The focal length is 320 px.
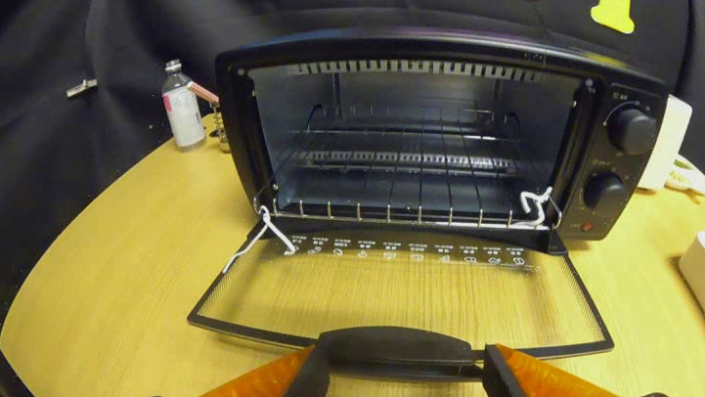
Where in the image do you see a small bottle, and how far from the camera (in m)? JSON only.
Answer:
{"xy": [183, 106], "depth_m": 0.494}

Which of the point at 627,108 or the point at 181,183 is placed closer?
the point at 627,108

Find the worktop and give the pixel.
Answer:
(110, 297)

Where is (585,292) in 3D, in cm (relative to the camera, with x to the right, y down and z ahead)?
(18.1, 8.4, 19.3)

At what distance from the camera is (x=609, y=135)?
167 millimetres

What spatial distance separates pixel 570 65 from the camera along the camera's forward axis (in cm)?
15.0

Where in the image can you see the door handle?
(400,345)

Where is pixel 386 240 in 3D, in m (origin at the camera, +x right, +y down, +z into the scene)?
(0.030, 0.042, 0.281)

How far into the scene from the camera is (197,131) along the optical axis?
0.543m

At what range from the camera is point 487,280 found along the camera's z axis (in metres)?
0.227

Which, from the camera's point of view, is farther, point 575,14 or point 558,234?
point 575,14

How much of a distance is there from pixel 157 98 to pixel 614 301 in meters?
1.047

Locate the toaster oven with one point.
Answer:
[444,136]

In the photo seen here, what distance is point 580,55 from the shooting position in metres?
0.147

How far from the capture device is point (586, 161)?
0.185 metres

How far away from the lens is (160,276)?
274 mm

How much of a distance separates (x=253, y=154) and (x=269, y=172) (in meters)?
0.024

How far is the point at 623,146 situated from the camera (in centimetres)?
16.1

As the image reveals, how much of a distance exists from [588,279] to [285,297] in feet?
0.844

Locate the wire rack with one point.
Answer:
[405,204]

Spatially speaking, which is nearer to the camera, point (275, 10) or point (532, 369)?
point (532, 369)

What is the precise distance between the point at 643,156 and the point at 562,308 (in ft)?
0.499
